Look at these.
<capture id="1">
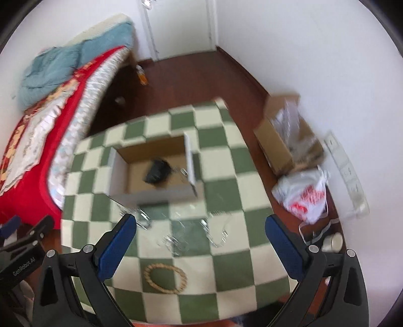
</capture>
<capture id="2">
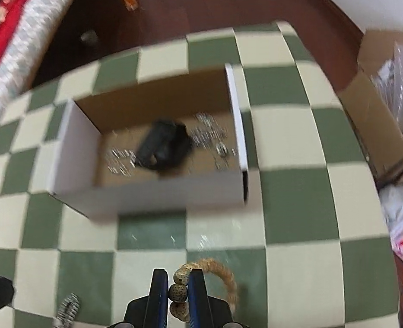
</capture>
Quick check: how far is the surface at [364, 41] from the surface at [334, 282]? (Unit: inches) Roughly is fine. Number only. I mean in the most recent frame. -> 27
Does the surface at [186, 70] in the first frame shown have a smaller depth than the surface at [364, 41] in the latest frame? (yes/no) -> no
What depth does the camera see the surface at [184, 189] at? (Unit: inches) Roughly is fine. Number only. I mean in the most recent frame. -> 9
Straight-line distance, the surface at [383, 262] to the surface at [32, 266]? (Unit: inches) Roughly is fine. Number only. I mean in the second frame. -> 15
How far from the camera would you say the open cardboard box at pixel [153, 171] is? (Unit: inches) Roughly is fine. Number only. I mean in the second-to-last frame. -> 12
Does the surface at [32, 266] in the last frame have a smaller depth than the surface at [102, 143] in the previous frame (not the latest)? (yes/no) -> yes
